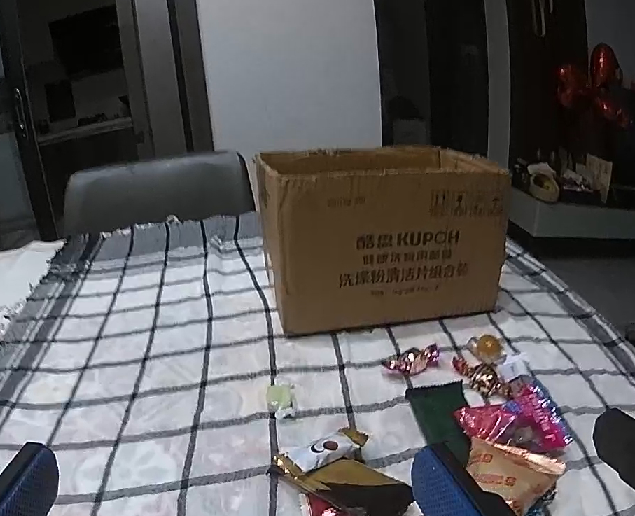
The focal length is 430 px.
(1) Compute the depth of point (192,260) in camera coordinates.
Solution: about 58.8 cm
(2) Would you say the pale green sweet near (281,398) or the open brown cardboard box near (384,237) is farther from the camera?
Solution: the open brown cardboard box
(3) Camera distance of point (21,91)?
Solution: about 127.5 cm
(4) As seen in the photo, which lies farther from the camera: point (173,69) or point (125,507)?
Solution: point (173,69)
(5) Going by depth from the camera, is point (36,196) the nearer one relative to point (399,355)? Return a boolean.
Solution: false
